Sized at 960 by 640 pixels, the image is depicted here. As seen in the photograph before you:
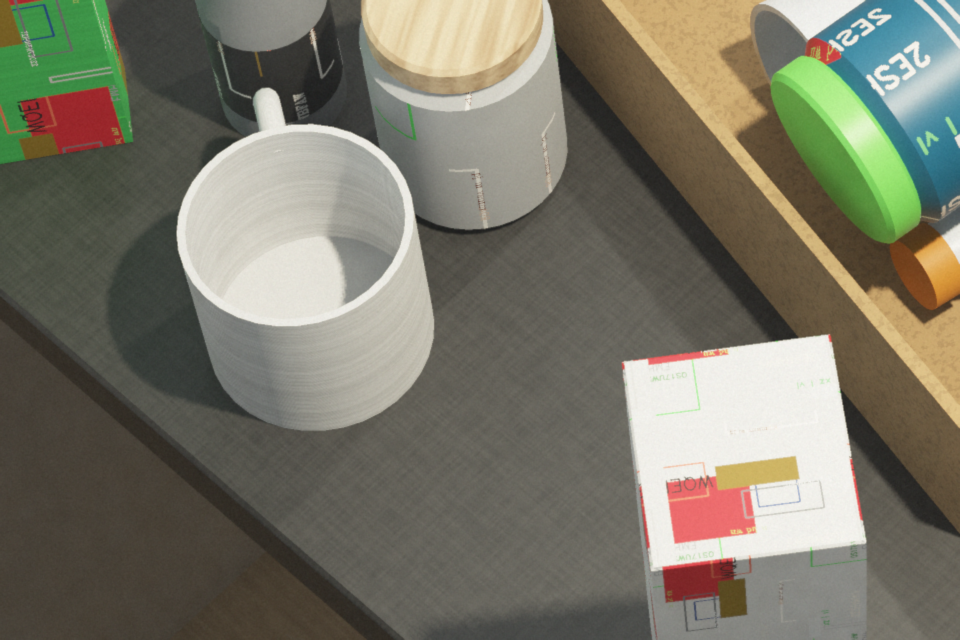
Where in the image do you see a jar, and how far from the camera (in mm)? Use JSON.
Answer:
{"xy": [880, 112], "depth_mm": 1351}

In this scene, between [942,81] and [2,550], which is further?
[2,550]

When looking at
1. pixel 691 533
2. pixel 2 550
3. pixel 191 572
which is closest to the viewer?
pixel 691 533

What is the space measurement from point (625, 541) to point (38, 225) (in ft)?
0.894

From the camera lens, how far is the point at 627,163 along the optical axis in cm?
149.4

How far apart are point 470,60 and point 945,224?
0.188 metres

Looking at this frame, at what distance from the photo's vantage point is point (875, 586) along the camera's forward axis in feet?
4.563

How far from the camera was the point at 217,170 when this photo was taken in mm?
1420

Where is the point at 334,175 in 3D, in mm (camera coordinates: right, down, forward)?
(-55, -54, 1445)

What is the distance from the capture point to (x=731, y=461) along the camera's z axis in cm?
118.0

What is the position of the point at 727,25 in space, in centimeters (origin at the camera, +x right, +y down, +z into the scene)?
(9.8, -11.7, 152.0)

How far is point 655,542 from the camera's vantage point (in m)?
1.168

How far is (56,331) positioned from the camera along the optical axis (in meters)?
1.477

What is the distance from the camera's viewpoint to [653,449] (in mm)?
1184

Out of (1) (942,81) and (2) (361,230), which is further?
(2) (361,230)

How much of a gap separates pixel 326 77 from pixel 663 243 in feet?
0.481

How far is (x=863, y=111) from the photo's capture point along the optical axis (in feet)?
4.434

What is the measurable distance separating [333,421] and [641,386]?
0.872 feet
